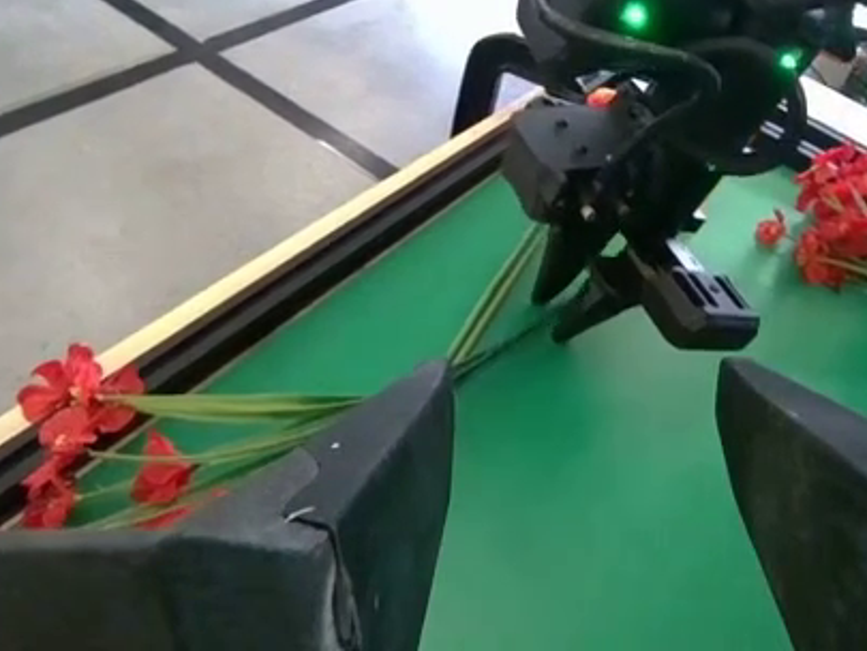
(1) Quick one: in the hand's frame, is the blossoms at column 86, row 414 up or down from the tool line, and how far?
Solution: That's 10.0 cm down, gripper frame.
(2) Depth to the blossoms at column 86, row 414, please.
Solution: 29.1 cm from the camera.
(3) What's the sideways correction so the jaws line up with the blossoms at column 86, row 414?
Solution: Estimate: 19.5 cm to the left.
